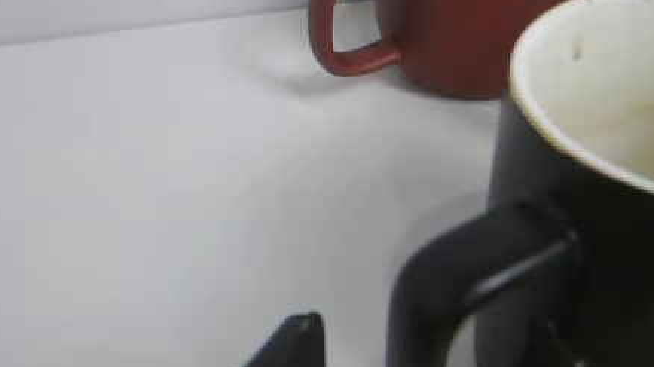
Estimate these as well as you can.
Q: in the gripper's frame, how should the end effector translate to align with the handle at column 443, row 337? 0.2 inches to the right and 0.2 inches up
